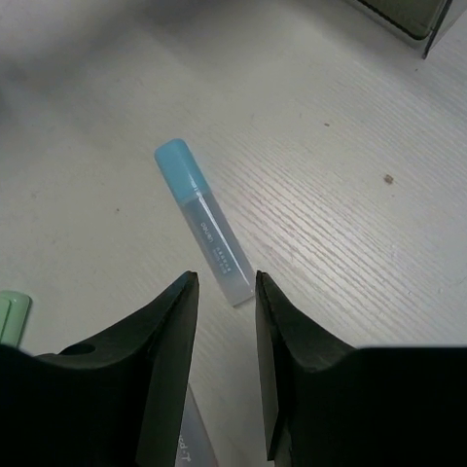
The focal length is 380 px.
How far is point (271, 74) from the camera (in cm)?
27.2
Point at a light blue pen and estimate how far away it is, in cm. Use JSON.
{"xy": [203, 222], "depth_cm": 25.3}
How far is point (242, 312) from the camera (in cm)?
24.6
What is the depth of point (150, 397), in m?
0.080
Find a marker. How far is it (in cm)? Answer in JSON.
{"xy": [7, 317], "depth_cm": 25.9}
